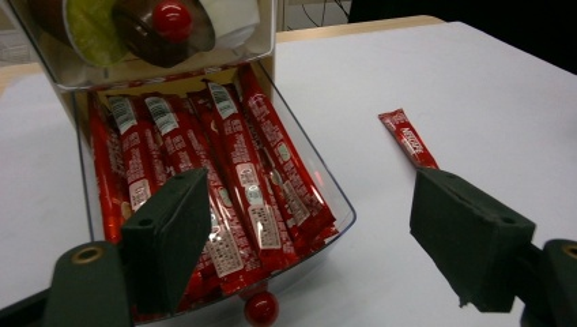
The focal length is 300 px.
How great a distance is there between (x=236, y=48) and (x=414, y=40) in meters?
0.407

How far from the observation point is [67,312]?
0.156ft

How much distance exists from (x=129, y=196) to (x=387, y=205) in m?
0.184

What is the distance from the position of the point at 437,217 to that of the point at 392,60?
38.8 centimetres

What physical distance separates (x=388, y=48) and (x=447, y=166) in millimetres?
252

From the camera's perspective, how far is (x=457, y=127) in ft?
1.037

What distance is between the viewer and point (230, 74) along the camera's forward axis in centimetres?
23.1

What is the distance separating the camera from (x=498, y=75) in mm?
406

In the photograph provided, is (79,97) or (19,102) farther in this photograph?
(19,102)

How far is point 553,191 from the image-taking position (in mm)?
257

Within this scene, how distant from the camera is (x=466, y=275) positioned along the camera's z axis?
7.3 cm

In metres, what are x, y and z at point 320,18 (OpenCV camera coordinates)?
(0.195, -0.893, 1.808)

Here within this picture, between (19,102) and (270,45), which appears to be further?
(19,102)

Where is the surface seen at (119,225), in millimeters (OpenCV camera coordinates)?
(-83, 30, 143)

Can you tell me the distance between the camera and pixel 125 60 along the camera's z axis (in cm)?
16.3

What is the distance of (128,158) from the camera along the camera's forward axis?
174 mm

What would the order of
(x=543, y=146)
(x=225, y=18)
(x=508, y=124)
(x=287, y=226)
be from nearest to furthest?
(x=225, y=18) → (x=287, y=226) → (x=543, y=146) → (x=508, y=124)

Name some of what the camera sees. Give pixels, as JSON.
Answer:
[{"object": "clear drawer", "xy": [339, 205]}]
